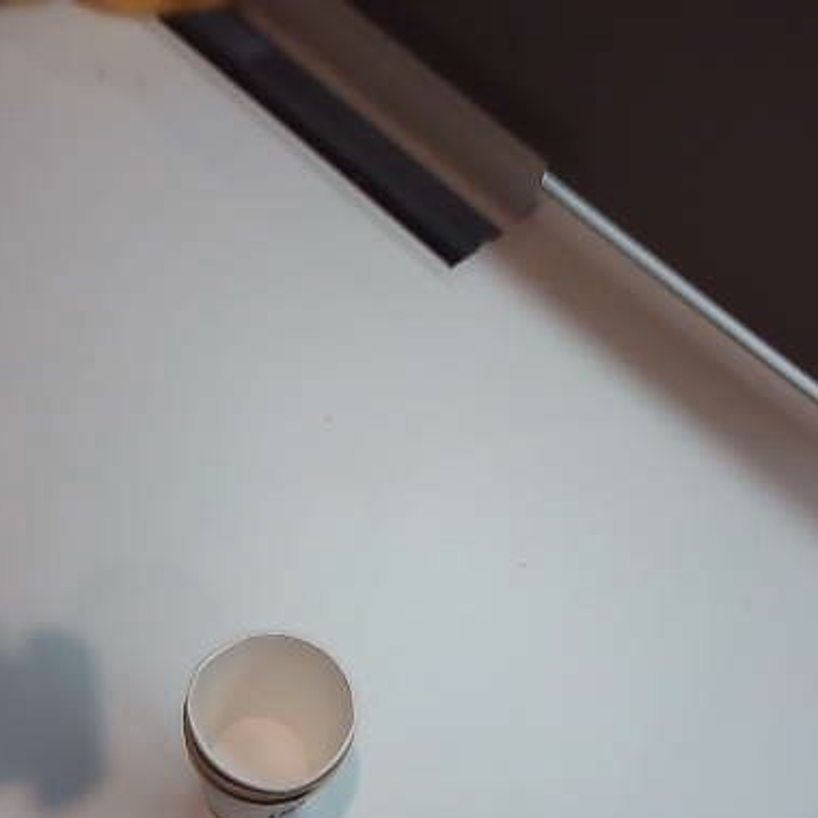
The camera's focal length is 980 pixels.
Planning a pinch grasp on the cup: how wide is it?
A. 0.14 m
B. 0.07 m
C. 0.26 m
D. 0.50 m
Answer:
B
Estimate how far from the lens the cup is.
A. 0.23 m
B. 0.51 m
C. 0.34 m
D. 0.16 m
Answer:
B
